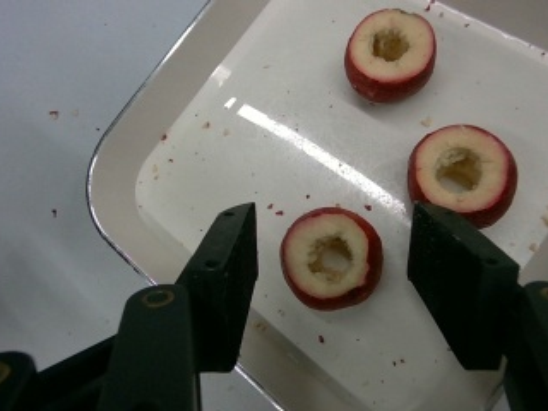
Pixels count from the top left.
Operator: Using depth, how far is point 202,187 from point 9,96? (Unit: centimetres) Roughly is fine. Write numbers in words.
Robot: Twelve centimetres.
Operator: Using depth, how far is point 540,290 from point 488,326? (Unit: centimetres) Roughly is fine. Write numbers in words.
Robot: One centimetre.
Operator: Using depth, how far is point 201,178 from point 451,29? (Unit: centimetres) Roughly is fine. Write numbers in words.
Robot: Eleven centimetres.
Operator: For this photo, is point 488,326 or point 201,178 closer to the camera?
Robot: Point 488,326.
